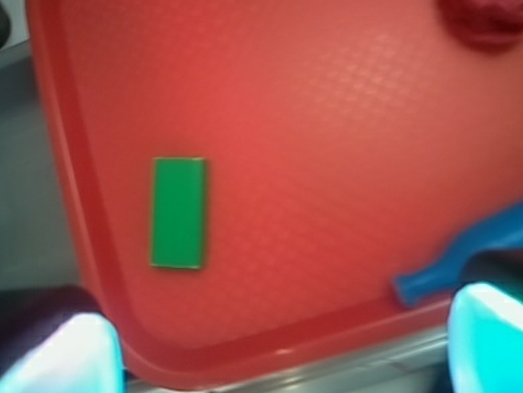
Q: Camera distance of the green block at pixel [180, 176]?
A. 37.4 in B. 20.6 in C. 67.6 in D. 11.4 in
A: D
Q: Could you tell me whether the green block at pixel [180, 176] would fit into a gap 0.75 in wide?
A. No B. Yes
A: A
